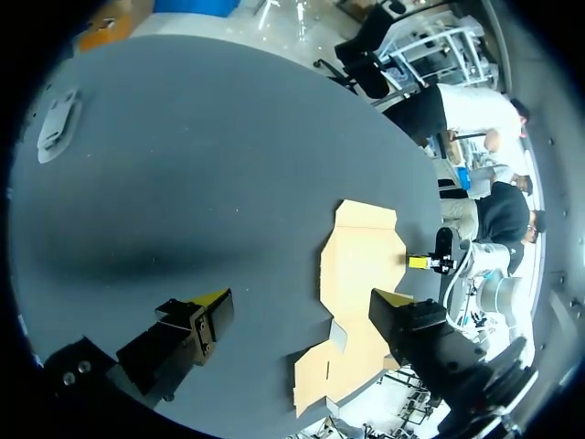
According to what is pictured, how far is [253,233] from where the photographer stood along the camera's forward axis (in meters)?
0.207

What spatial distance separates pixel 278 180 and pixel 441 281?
1250mm

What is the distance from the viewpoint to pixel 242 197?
0.202 metres

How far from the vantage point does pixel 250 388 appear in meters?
0.183

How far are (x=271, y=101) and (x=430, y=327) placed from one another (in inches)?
11.50

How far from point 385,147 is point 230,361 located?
49.6cm

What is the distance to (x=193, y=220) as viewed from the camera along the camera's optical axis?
0.170 metres

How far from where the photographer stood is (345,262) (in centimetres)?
28.7

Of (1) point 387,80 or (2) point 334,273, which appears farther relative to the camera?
(1) point 387,80

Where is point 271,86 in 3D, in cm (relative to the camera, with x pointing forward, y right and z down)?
(22.7, -4.5, -20.6)

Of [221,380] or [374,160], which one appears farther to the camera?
[374,160]

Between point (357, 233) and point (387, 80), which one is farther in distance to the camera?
point (387, 80)

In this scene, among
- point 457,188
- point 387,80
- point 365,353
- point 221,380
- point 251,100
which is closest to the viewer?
point 221,380

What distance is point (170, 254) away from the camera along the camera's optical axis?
0.154m

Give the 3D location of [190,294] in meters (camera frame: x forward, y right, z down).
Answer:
(0.162, -0.111, 0.068)

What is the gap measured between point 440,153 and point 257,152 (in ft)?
4.499

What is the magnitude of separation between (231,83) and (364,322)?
441 mm

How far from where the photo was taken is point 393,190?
1.298 ft

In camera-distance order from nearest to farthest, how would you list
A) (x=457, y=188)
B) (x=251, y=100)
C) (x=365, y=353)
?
(x=251, y=100), (x=365, y=353), (x=457, y=188)

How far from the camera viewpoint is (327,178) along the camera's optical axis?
277mm

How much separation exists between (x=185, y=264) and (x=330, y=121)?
302 mm

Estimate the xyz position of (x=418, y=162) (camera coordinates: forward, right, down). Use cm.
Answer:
(53.0, 38.8, -21.1)

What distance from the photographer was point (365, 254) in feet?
1.041
